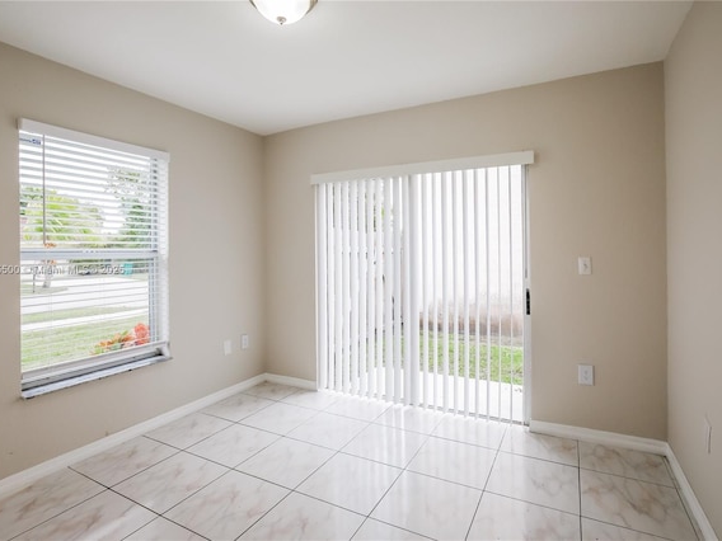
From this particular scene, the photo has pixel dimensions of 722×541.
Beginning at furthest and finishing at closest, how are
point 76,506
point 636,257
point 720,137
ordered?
point 636,257, point 76,506, point 720,137

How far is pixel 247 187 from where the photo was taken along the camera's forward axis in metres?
3.66

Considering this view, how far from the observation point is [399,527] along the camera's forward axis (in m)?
1.77

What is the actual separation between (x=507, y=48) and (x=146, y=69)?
2205 millimetres

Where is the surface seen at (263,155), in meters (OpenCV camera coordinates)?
(-0.96, -1.14, 3.84)

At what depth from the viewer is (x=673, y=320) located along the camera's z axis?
2.19m

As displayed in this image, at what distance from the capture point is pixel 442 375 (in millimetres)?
3007

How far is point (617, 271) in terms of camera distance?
241 cm

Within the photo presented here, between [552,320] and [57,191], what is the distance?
3252mm

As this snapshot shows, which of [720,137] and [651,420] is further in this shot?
[651,420]

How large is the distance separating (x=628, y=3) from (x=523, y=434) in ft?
8.34

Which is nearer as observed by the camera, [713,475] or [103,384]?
[713,475]

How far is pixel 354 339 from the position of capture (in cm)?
338

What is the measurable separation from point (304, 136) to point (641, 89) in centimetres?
257

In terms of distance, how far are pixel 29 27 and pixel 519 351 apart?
351cm

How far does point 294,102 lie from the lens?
2.99 metres

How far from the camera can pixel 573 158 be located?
8.26 ft

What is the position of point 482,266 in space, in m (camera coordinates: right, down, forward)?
(0.89, -0.03, 2.80)

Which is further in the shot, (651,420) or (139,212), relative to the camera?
(139,212)

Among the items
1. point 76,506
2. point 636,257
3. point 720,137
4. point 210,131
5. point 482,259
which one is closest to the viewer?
point 720,137

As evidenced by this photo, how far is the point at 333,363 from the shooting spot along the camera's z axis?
3.54m

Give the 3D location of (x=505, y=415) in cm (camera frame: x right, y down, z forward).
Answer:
(107, 108, 283)

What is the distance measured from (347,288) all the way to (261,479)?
167 cm
